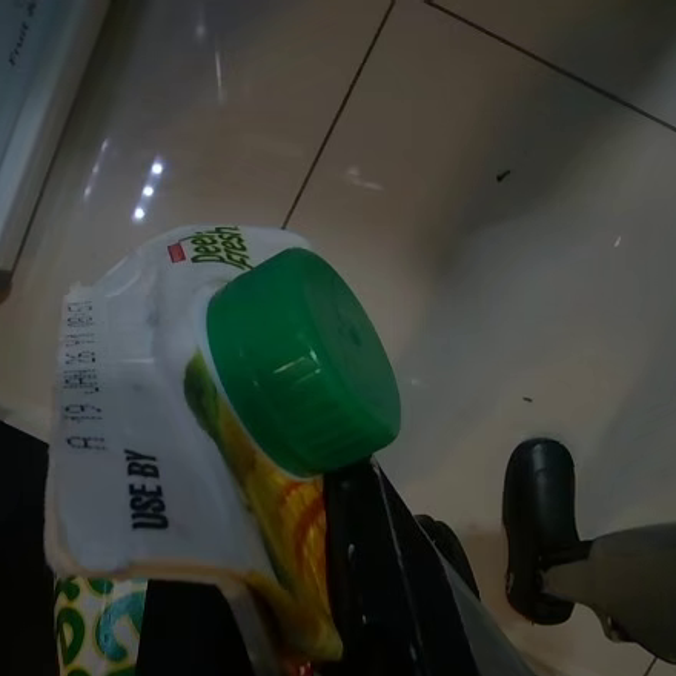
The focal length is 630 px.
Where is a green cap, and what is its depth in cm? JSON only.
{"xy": [301, 361], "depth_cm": 6.8}
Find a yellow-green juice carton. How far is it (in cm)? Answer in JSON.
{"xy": [131, 463], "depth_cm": 6.4}
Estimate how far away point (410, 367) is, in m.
0.67
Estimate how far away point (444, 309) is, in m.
0.66
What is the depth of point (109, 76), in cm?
63.3
